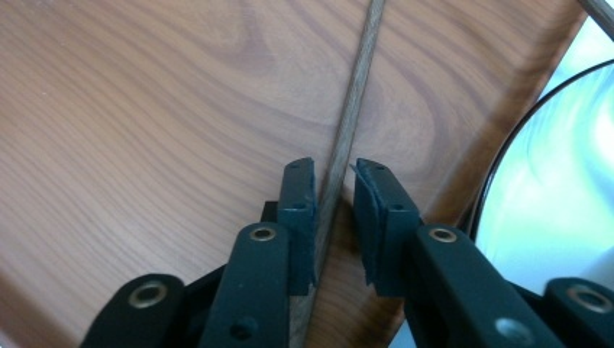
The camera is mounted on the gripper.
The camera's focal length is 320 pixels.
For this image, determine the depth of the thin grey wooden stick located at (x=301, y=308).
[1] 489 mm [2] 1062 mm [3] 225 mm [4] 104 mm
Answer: [4] 104 mm
